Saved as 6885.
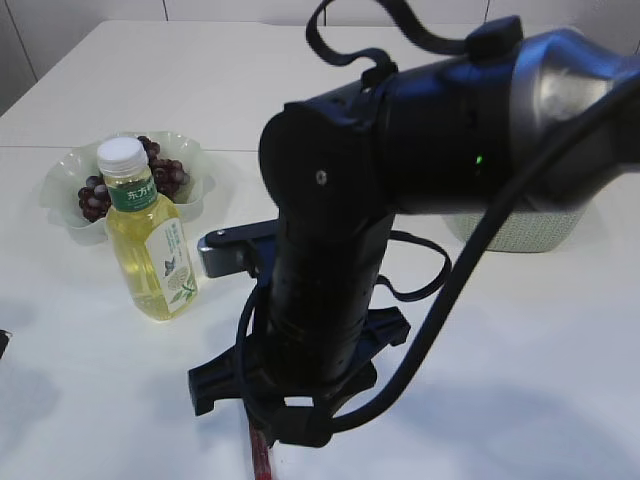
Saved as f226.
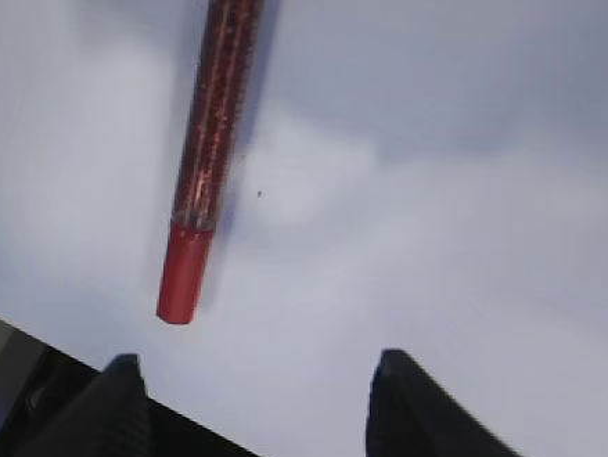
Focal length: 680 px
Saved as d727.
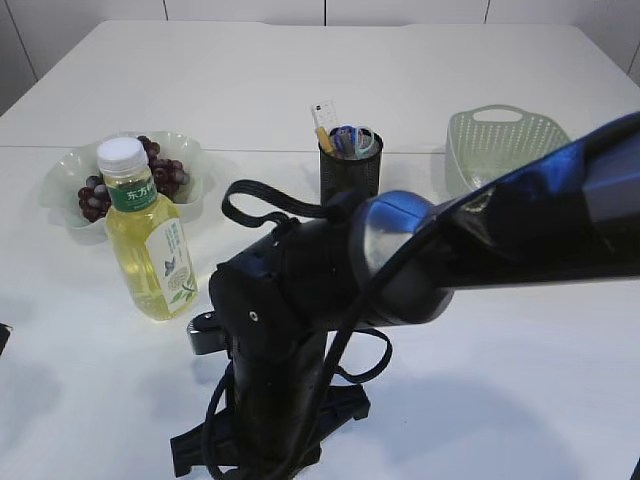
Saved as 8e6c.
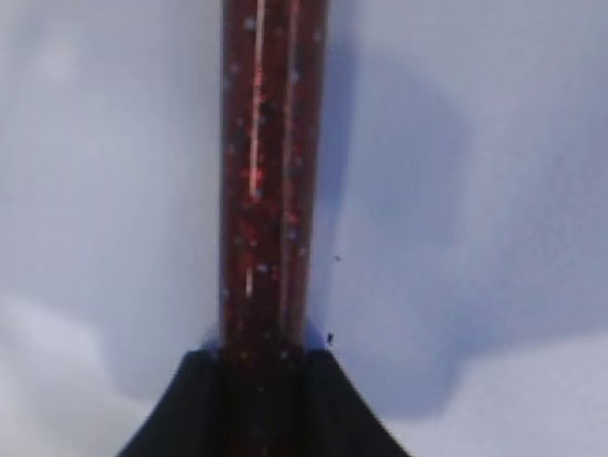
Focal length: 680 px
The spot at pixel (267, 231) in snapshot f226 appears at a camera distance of 21 centimeters.
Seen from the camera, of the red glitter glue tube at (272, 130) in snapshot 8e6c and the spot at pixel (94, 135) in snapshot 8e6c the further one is the spot at pixel (94, 135) in snapshot 8e6c.
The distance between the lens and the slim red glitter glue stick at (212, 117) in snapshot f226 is 19 centimeters.
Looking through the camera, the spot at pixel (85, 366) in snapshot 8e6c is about 13 centimeters away.
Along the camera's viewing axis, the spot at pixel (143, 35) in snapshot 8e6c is 10 centimeters out.
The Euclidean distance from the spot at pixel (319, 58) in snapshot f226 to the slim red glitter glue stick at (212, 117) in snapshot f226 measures 3 centimeters.
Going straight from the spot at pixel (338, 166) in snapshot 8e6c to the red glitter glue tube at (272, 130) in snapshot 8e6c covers 2 centimeters.
